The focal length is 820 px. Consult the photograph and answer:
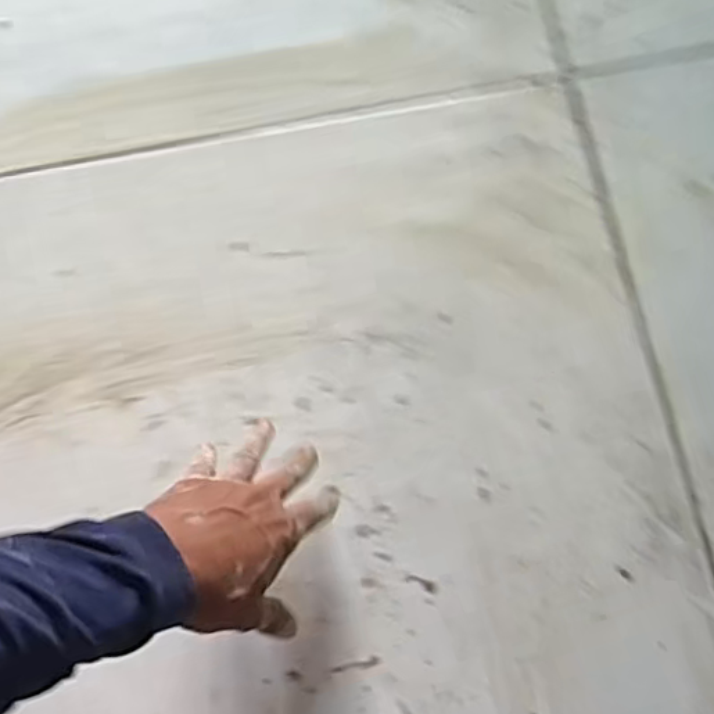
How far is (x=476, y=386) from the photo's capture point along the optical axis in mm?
645

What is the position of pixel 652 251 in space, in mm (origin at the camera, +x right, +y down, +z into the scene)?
(247, -86, 693)

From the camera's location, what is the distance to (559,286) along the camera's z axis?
0.668 meters

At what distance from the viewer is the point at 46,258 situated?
67.8cm

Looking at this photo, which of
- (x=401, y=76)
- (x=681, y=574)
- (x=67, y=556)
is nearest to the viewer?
(x=67, y=556)

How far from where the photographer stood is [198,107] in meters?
0.716

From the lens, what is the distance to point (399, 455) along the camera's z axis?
0.628m

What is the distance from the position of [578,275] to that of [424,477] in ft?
0.682

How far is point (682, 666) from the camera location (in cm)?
57.7

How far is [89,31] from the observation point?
742 mm

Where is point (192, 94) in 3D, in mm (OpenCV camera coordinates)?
(-142, -223, 719)

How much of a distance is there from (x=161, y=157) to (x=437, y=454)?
0.340 m

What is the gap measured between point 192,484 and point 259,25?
0.441 metres

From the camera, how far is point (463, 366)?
25.68 inches

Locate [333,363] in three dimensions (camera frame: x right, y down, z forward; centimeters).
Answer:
(-1.9, 0.7, 65.5)

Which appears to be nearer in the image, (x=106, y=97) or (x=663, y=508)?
(x=663, y=508)

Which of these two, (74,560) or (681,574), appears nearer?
(74,560)

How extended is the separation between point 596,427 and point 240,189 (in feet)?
1.144

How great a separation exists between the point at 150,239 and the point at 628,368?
0.400 m

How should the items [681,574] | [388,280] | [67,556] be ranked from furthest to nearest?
[388,280] → [681,574] → [67,556]

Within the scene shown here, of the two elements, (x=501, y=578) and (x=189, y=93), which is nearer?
(x=501, y=578)

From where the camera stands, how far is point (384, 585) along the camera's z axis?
0.600 metres

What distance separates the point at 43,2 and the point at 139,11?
8.8 centimetres
